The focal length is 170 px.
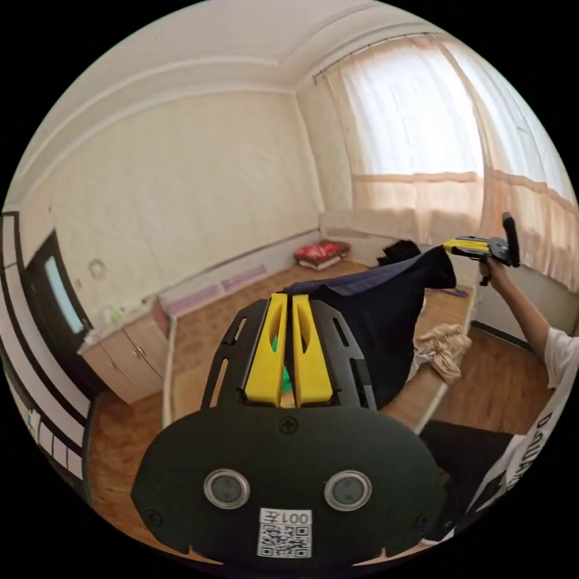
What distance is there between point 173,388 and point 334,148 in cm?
272.0

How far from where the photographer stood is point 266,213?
1899mm

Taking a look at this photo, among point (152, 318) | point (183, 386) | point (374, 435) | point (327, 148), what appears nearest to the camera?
point (374, 435)

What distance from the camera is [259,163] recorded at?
1624 millimetres

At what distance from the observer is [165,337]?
1.320m

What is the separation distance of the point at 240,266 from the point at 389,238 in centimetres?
165.9

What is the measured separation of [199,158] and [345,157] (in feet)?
5.261

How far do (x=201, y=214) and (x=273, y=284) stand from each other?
3.598ft

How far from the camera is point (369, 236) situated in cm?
170.5

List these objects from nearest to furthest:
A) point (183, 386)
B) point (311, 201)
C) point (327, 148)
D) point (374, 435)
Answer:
point (374, 435)
point (183, 386)
point (327, 148)
point (311, 201)

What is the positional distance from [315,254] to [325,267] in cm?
18.8

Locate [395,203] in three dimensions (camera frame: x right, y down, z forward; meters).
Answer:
(0.971, -0.845, 1.299)

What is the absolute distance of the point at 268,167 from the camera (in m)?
1.700

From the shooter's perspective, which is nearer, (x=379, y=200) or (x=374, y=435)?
(x=374, y=435)

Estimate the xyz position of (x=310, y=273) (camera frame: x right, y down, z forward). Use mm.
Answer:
(197, -219, 1877)

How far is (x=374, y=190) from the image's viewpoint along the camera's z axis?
142.2cm

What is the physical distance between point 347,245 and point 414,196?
3.323 ft

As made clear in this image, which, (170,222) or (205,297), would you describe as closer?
(170,222)

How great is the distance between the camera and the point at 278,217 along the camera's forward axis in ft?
6.535

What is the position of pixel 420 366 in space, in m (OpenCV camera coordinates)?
(0.589, 0.337, 0.601)

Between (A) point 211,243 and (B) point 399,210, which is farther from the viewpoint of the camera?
(A) point 211,243

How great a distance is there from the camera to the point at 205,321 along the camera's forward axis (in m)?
1.449

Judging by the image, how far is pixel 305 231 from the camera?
2.251m
